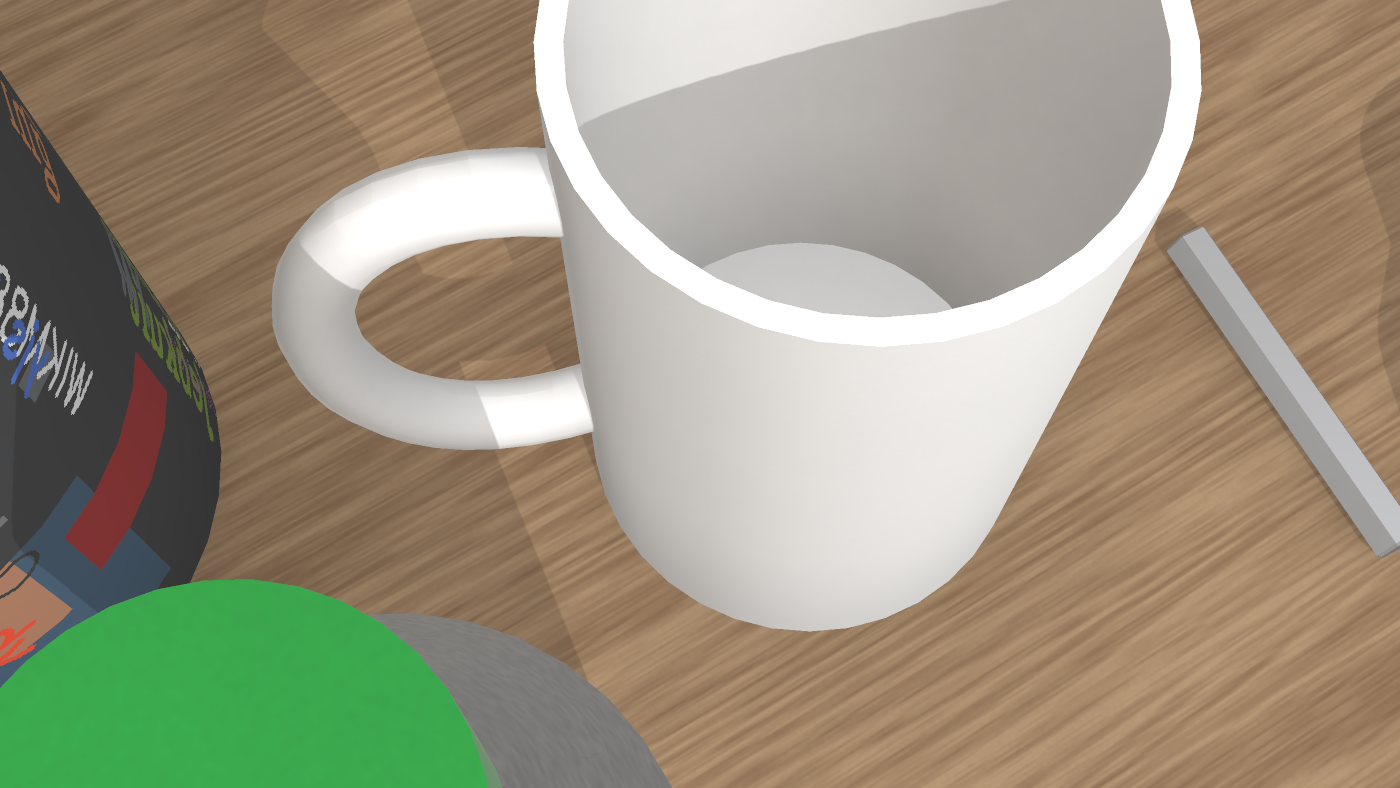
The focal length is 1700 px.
The point at <1024, 280> appears at a camera distance of 242 mm.
The point at <802, 619> and the mug at <801, 209> sit about 65 mm from each other.
Seen from the camera, the mug at <801, 209> lies at a depth of 270 mm.
